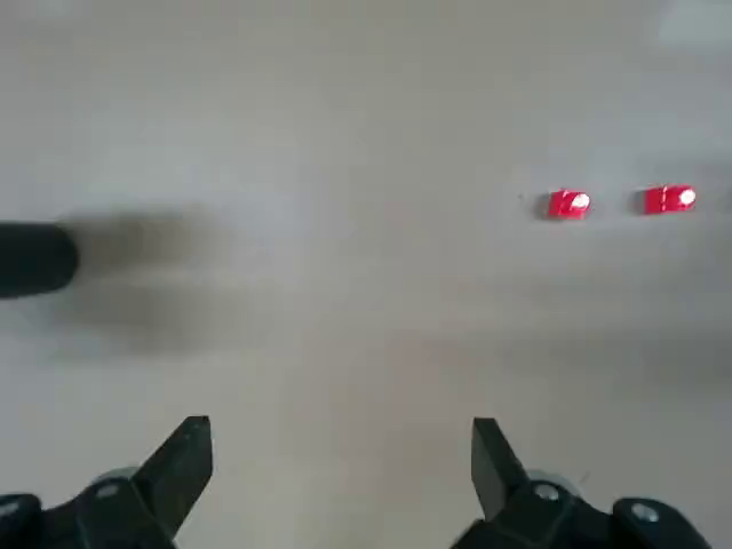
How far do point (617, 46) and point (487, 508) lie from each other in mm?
654

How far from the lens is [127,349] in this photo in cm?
63.5

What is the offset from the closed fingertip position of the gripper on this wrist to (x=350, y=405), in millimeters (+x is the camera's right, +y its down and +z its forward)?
(-17, 130, 488)

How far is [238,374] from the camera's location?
0.64m

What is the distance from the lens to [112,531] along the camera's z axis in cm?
8.1

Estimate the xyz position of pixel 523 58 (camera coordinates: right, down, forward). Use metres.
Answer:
(0.203, -0.290, 0.575)

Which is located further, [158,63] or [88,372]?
[88,372]

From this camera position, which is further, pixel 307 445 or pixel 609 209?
pixel 307 445

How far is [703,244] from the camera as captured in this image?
23.95 inches

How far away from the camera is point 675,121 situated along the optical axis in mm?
584

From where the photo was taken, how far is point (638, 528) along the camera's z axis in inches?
3.34

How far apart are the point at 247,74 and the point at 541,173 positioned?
0.41 meters

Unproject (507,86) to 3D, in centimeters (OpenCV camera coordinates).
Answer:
(18.3, -25.6, 58.0)

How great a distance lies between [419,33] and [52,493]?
84.3cm

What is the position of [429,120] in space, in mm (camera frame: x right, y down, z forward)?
(81, -212, 585)

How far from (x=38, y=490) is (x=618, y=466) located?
867mm

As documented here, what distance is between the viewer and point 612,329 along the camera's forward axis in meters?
0.63

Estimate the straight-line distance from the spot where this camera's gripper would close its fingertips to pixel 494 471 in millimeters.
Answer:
60

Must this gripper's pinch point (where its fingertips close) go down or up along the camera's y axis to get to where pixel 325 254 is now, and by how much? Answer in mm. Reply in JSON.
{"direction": "up", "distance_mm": 87}

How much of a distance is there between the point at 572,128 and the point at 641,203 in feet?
0.46

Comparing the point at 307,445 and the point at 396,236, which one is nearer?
the point at 396,236

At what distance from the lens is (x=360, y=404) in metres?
0.64

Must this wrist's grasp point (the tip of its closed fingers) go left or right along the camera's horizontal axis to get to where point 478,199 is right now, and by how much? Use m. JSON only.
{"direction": "right", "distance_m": 0.158}

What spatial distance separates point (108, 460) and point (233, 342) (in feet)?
0.88

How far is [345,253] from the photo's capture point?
2.005 feet
